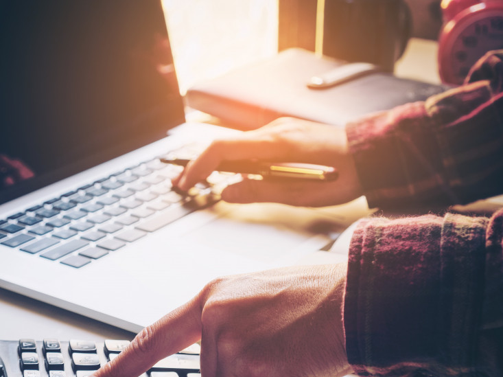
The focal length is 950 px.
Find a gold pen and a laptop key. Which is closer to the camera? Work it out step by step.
Gold pen: at (269, 169), depth: about 77.9 cm
Laptop key: at (64, 249), depth: about 68.6 cm
Comparison: 68.6 < 77.9
Closer: laptop key
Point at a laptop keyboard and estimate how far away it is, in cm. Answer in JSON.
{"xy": [97, 215], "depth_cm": 74.4}
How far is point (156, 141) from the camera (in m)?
0.901
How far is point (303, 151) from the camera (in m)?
0.798
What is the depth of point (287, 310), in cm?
53.7
